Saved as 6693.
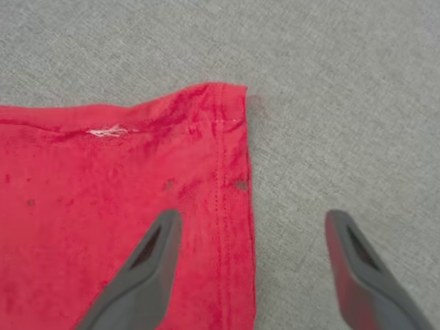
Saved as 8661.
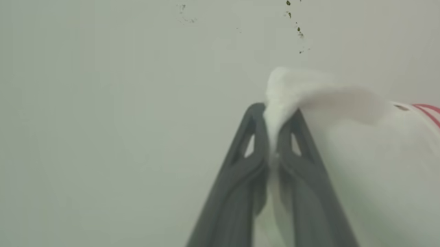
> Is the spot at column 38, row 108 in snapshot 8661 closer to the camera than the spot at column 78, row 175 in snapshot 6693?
No.
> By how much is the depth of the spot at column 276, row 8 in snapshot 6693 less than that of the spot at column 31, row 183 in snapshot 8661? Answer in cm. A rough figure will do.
13 centimeters.
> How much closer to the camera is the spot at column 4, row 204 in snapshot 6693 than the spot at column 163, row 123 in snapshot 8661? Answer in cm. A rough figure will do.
16 centimeters.
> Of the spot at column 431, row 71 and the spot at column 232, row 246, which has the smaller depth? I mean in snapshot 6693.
The spot at column 232, row 246.
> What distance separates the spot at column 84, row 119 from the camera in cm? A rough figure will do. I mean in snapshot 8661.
36 centimeters.
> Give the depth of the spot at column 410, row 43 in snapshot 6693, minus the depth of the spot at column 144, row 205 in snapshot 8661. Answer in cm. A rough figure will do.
-13 centimeters.
